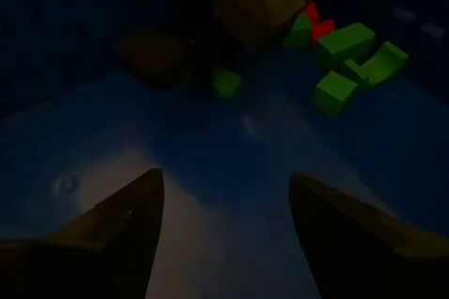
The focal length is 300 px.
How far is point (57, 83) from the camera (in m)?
0.334
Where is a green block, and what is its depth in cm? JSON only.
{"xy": [336, 88], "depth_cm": 30.3}
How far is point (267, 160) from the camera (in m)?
0.291
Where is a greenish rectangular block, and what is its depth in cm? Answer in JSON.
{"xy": [296, 41], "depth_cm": 37.0}
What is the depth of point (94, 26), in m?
0.308
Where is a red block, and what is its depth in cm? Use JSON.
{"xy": [323, 28], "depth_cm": 36.8}
